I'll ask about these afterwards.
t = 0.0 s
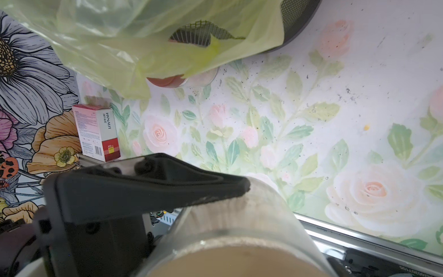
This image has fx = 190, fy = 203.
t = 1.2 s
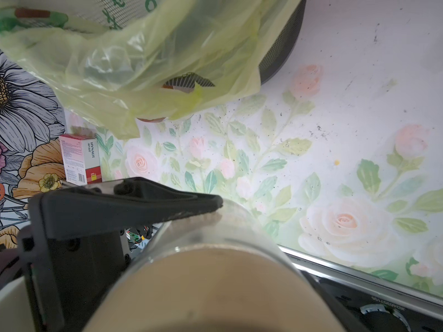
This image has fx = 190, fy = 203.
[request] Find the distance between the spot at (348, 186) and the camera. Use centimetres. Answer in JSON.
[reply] {"estimate_cm": 31.7}
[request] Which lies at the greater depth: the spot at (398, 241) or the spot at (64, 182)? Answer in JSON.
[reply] {"estimate": "spot at (64, 182)"}
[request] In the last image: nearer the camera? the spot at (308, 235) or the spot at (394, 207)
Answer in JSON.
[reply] {"estimate": "spot at (394, 207)"}
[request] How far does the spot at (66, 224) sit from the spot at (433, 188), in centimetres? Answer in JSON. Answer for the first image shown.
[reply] {"estimate_cm": 42.0}
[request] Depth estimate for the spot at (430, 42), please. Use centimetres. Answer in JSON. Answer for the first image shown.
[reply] {"estimate_cm": 23.3}
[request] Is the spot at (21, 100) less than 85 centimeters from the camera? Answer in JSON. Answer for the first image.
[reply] {"estimate": true}
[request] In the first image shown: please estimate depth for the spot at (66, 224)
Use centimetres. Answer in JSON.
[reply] {"estimate_cm": 9.4}
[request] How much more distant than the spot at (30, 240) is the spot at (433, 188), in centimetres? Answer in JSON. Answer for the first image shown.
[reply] {"estimate_cm": 11.9}
